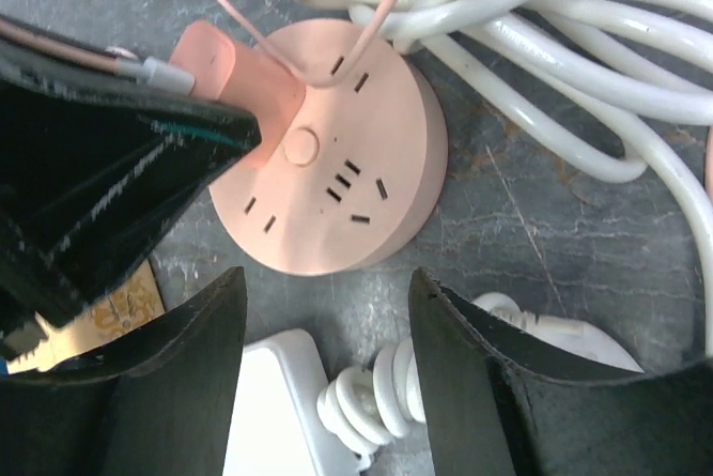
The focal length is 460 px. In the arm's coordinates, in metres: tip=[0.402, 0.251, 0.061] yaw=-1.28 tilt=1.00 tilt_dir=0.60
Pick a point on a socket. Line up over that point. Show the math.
Socket: pixel (320, 211)
Where the gripper would land: (364, 270)
Gap right in the image: about -0.015 m
Gap up in the image: about 0.023 m
Image right, in the arm's axes = (cos(yaw), sin(yaw)) = (cos(-1.28), sin(-1.28)) = (0.287, -0.958)
Image up, in the arm's axes = (-sin(yaw), cos(yaw)) = (0.958, 0.287)
Move = gap right * image right + gap up * image up = -0.015 * (0.287, -0.958) + 0.023 * (0.958, 0.287) = (0.018, 0.021) m
Target = tip + move = (0.402, 0.251) + (0.018, 0.021) = (0.420, 0.272) m
Length of the move = sqrt(0.018^2 + 0.021^2) = 0.028 m
Lined up before moving (within 0.02 m)? 0.028 >= 0.02, so no
